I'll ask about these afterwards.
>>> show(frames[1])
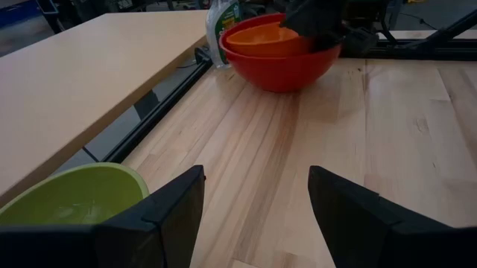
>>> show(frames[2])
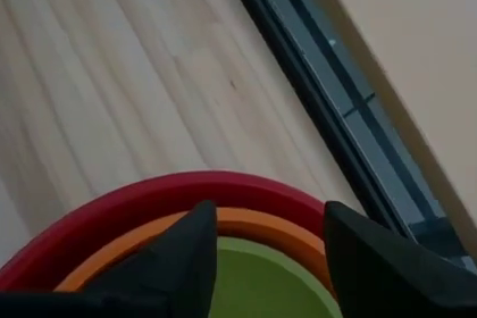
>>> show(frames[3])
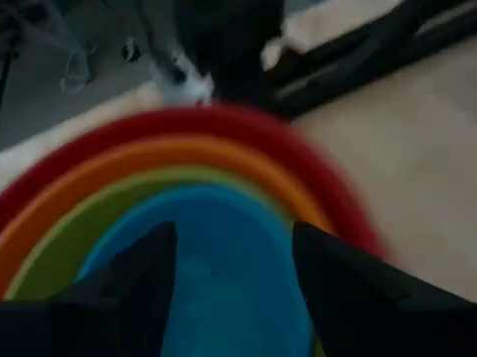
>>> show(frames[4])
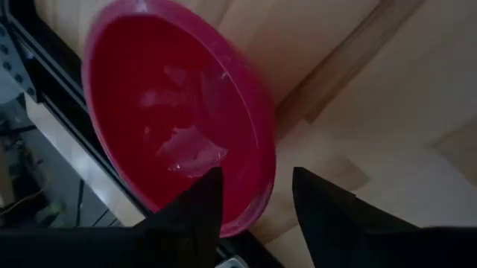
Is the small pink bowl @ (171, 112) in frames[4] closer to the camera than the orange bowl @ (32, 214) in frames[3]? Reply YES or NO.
YES.
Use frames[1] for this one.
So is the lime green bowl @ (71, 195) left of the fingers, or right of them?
Left.
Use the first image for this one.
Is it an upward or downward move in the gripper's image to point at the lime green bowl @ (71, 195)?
Down.
